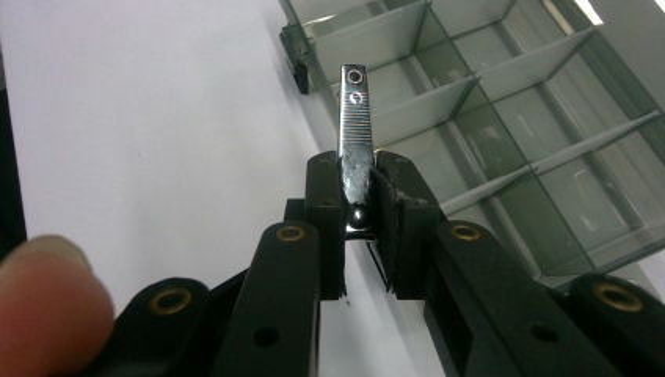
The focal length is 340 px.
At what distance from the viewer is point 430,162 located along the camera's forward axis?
188 mm

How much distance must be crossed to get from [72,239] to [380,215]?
0.18 metres

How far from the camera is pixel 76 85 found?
0.21 meters

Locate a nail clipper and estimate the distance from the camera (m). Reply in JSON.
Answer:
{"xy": [355, 124], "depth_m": 0.113}

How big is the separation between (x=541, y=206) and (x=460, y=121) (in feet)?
0.20

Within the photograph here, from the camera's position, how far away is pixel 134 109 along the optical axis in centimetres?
20.7

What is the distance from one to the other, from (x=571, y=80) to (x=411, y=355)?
0.586 ft

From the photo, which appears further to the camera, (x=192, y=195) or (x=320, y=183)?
(x=192, y=195)

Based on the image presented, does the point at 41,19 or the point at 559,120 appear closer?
the point at 559,120

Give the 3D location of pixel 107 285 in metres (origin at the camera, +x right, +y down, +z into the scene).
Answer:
(-0.118, 0.051, 0.177)

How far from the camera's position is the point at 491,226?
0.18m

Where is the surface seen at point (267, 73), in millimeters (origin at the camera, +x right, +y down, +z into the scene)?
(-40, -71, 209)

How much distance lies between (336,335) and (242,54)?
17.3 cm

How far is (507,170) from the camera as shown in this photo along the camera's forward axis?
0.16m

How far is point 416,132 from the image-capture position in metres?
0.19

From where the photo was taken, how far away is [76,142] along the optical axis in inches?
7.97

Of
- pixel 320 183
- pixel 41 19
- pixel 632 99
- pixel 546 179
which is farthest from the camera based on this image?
pixel 41 19

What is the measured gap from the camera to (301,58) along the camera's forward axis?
17.3 cm
